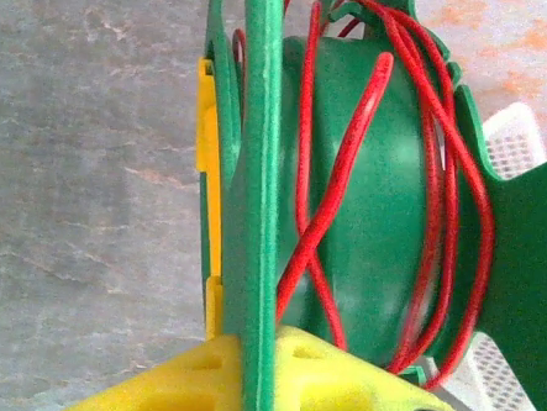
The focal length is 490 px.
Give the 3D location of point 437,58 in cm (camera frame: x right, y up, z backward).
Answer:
(4.7, 4.2, -13.8)

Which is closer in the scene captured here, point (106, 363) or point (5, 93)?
point (5, 93)

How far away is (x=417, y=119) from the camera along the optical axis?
133mm

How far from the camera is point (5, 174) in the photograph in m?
0.36

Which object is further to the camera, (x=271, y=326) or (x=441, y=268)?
(x=441, y=268)

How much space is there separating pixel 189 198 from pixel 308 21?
0.795ft

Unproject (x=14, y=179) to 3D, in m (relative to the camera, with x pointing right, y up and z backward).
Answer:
(-0.196, 0.020, -0.360)

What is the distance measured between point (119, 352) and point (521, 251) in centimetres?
36.7

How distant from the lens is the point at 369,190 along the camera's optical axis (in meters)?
0.12

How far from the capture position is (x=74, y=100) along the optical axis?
0.38 metres

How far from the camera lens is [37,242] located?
371 mm

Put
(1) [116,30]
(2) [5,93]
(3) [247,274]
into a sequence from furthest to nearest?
(1) [116,30], (2) [5,93], (3) [247,274]

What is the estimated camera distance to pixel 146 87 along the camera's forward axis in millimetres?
420

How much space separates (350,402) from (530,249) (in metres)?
0.07

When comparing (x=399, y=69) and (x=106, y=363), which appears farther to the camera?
(x=106, y=363)

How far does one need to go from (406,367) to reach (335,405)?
0.221 ft

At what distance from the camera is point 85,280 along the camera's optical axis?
39.4cm

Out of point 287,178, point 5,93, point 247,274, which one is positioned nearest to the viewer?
point 247,274

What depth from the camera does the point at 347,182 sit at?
11.5 cm

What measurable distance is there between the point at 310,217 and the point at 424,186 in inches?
1.29

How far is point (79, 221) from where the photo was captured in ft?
1.28

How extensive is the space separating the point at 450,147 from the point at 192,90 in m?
0.35

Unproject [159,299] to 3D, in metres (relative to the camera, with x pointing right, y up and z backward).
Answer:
(-0.101, -0.083, -0.432)
